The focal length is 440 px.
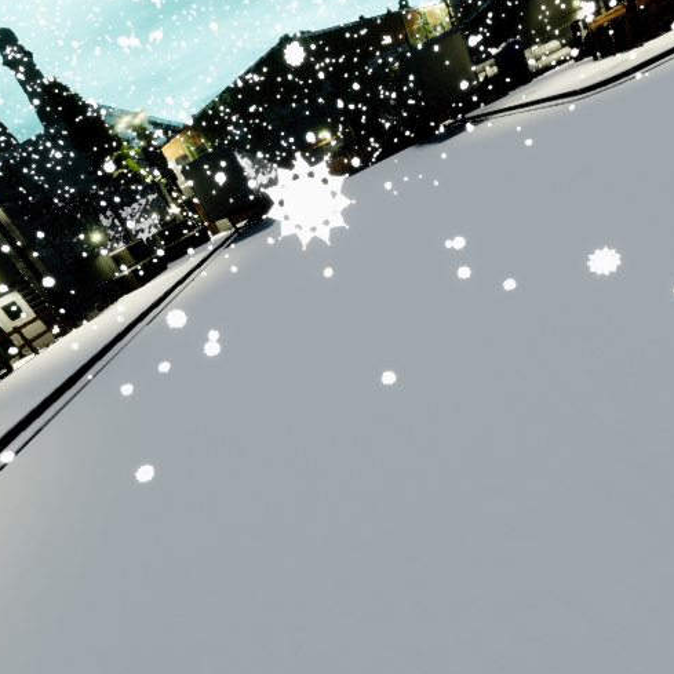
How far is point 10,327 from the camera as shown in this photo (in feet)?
60.8

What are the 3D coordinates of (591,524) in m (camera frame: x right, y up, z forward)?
(1.19, -0.87, 2.01)

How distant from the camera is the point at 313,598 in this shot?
7.91ft

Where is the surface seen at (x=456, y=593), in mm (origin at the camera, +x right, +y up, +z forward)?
(565, -1193, 2062)

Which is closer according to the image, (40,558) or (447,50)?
(40,558)

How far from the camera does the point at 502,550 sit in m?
2.13

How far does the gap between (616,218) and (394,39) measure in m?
34.7

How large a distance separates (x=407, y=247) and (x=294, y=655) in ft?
20.9

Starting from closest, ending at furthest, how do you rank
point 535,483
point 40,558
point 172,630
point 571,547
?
point 571,547
point 535,483
point 172,630
point 40,558

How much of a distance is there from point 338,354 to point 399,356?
0.91 metres

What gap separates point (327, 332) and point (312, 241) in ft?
24.3

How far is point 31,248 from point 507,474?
64.2 feet

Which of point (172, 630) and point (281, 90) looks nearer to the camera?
point (172, 630)

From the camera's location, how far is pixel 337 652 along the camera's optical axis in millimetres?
2107

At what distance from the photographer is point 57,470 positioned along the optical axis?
19.4 feet

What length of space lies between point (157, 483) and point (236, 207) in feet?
63.9

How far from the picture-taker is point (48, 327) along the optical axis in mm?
17075

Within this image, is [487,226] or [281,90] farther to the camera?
[281,90]

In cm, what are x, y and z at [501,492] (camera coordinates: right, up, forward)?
(91, -85, 240)

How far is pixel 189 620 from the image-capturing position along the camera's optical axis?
271cm

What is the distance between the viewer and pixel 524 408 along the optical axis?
287cm

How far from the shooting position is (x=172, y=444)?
4.96 meters

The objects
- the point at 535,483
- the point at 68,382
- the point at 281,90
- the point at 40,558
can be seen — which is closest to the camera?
the point at 535,483
